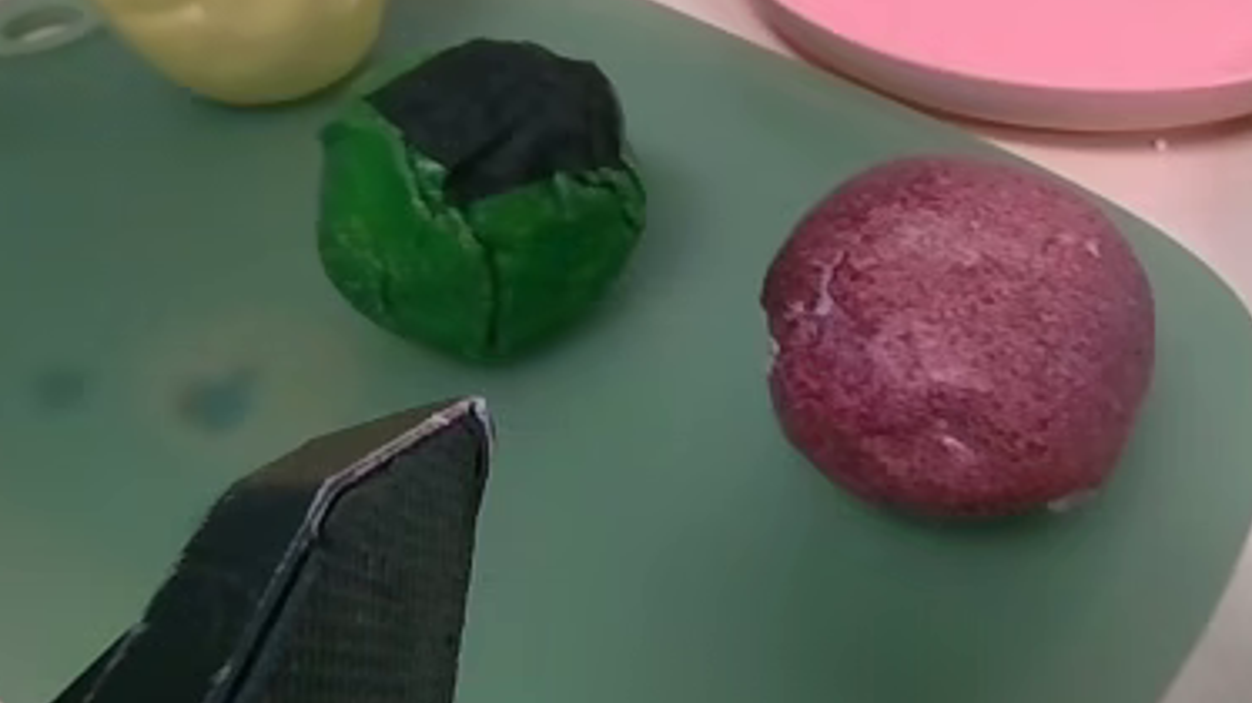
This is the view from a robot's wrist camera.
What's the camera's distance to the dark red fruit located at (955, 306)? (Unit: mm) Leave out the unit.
192
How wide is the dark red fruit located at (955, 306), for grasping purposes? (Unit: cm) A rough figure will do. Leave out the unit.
6
